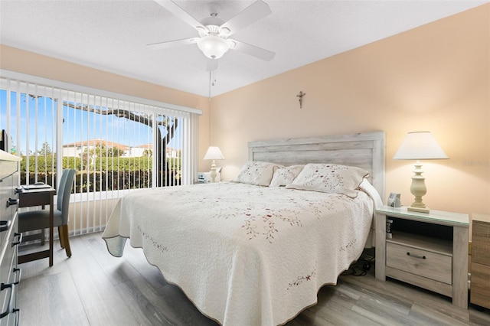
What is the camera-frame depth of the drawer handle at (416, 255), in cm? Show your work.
Edges: (406, 253), (426, 258)
Real size parallel to the image plane ≈ 16.9 cm
Size in pixels = √((426 - 406)² + (258 - 253)²) = 21 px
Focal length ≈ 230 px
Distance = focal length × real size / size in pixels = 230 × 16.9 / 21 = 185.1 cm
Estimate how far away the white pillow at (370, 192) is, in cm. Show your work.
Edges: (361, 181), (381, 206)
Real size parallel to the image plane ≈ 33.8 cm
Size in pixels = √((381 - 361)² + (206 - 181)²) = 32 px
Distance = focal length × real size / size in pixels = 230 × 33.8 / 32 = 242.9 cm
